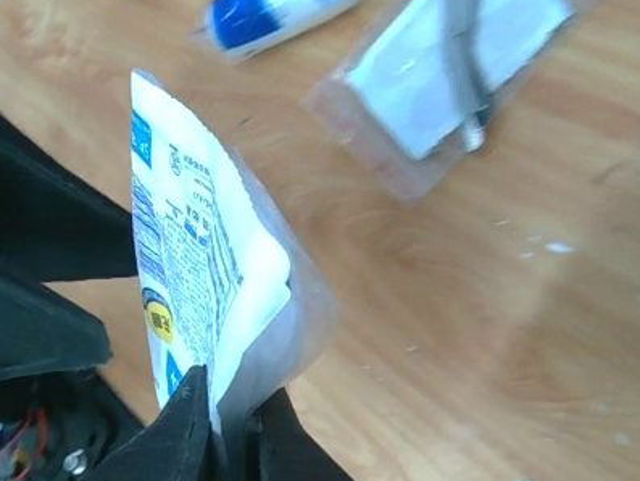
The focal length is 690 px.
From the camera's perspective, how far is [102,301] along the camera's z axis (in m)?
0.453

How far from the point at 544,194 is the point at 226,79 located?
204 mm

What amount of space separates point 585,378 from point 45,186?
21.5 cm

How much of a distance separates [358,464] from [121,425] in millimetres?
174

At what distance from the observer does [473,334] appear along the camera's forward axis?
309 mm

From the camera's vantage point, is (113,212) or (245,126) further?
(245,126)

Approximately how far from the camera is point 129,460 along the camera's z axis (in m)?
0.090

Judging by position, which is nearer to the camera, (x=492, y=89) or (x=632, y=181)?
(x=632, y=181)

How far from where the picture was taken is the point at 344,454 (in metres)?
0.334

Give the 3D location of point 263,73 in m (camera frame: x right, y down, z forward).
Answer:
(-0.033, -0.094, 0.402)

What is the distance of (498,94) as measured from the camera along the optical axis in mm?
320

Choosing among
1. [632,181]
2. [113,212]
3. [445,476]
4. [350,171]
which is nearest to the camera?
[113,212]

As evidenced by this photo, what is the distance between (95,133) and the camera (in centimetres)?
48.2

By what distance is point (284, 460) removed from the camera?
91 millimetres

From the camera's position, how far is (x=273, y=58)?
399 millimetres

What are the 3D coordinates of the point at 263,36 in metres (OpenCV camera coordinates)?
(-0.031, -0.109, 0.379)

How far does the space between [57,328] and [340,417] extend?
0.196 meters

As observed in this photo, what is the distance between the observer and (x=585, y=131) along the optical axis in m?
0.297

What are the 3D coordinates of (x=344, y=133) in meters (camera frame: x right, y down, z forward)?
(0.011, -0.053, 0.357)

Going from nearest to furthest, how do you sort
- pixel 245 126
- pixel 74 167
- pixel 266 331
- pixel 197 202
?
1. pixel 266 331
2. pixel 197 202
3. pixel 245 126
4. pixel 74 167

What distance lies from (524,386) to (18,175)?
0.700 ft

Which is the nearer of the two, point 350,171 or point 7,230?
point 7,230
